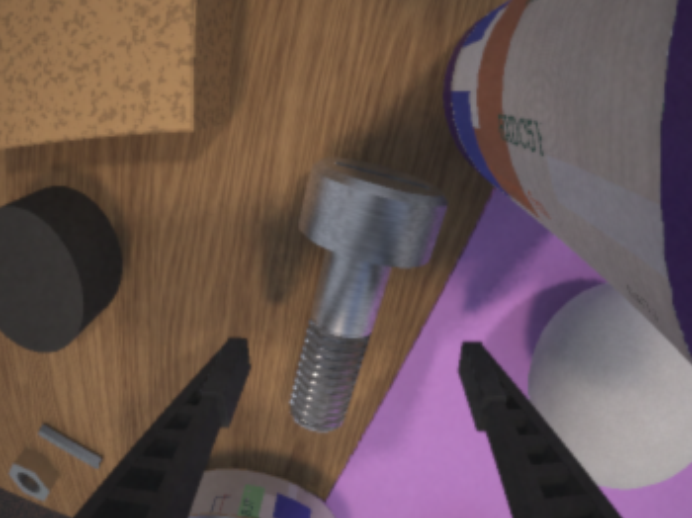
[request] Determine whether the ball at (619, 392) or the cap at (46, 267) is closer to the camera.
[reply] The ball.
[request] Is the spot at pixel (430, 20) less than 7 cm out from the lens?
[reply] No.
[request] What distance separates the spot at pixel (420, 443) from the camera? Give it in cm.
[reply] ~17.5 cm.
